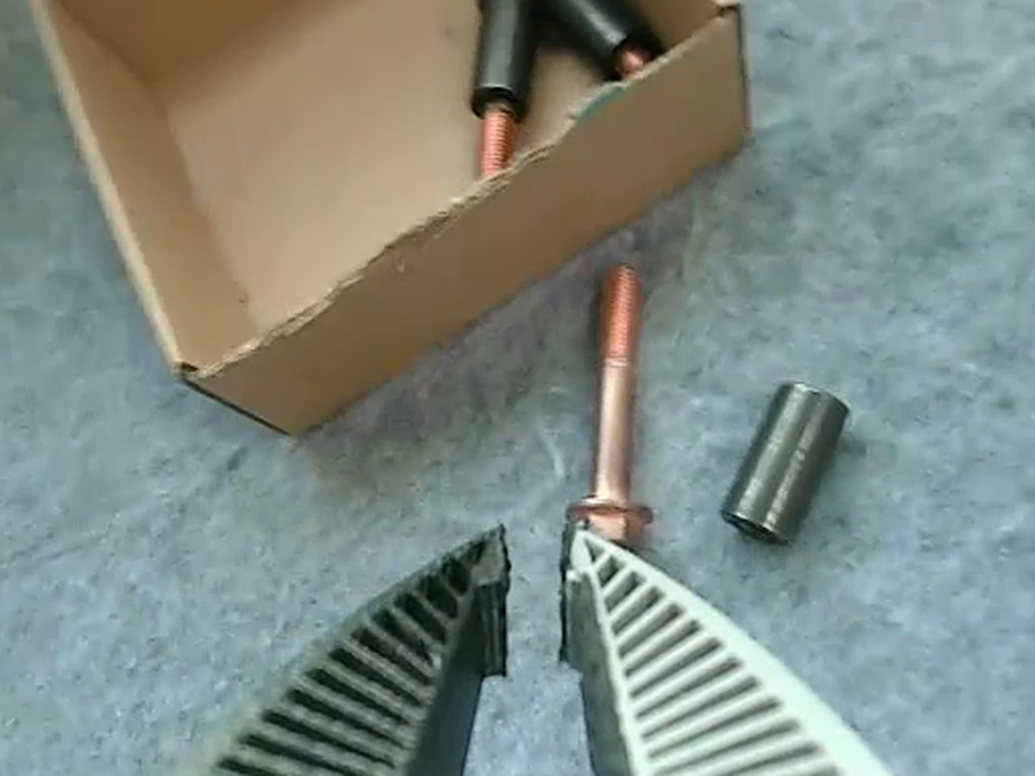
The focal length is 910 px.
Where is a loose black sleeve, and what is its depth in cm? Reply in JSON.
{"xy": [785, 459], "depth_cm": 19.8}
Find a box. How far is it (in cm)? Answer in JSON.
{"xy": [403, 190], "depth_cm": 26.7}
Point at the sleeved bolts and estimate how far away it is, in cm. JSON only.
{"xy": [506, 51], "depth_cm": 25.3}
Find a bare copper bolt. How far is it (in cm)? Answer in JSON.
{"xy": [617, 391], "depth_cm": 22.0}
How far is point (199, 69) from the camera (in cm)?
30.6
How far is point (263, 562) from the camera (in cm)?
24.2
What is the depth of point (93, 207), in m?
0.304
